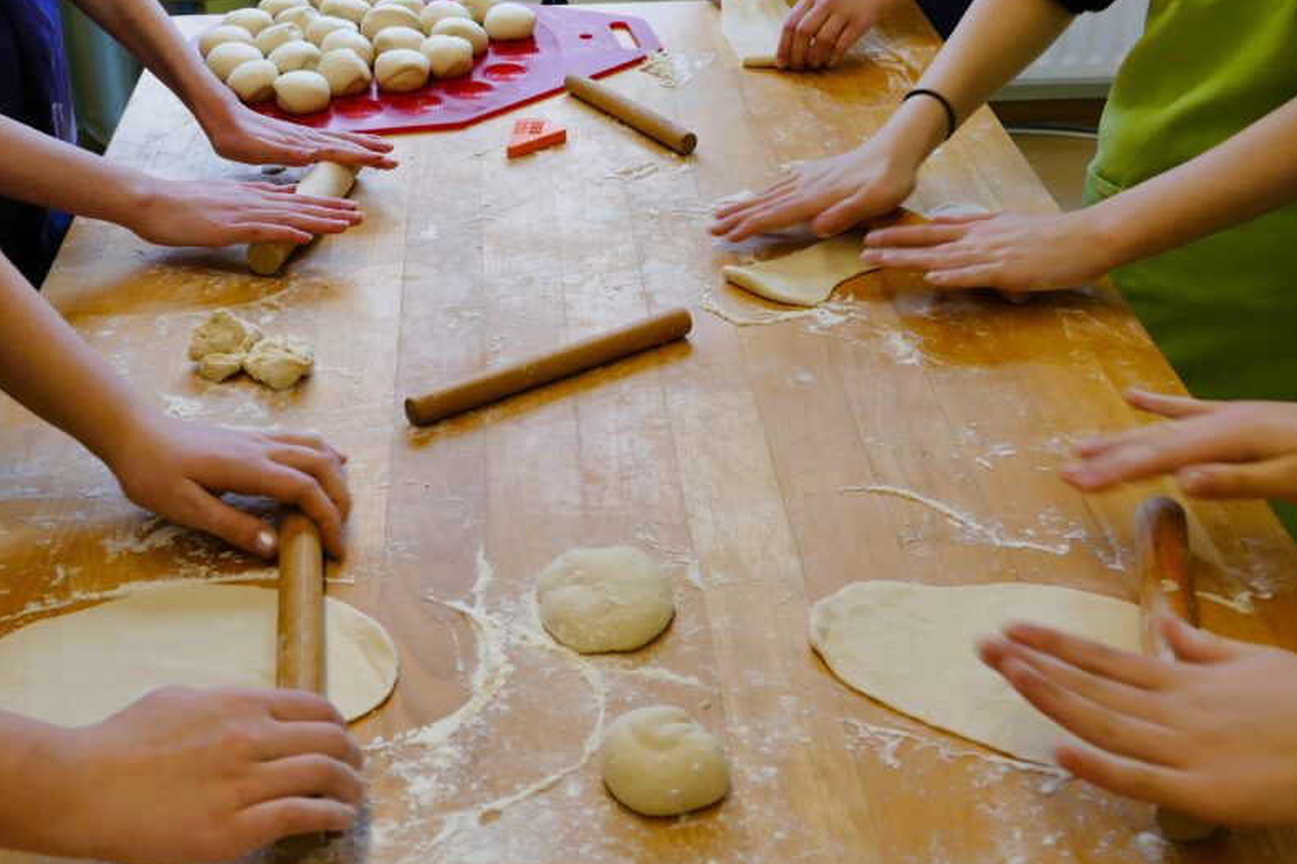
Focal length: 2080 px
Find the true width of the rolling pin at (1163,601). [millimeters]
32 millimeters
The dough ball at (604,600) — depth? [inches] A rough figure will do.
48 inches
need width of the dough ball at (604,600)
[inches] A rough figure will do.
3 inches
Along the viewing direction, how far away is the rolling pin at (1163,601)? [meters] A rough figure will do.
1.20 meters
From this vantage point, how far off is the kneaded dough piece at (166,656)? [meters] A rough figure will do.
1.21 meters
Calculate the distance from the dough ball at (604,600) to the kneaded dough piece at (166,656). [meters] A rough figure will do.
0.26 meters
